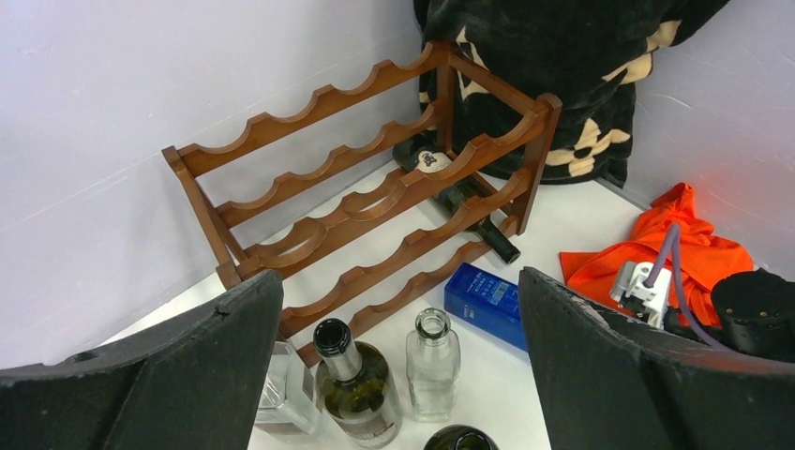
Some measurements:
Relative to the wine bottle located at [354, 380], the gripper is on the right.
The vertical direction in the picture that takes the wine bottle to the wine rack located at [319, 234] is up.
The wine rack located at [319, 234] is, relative to the gripper in this image, on the left.
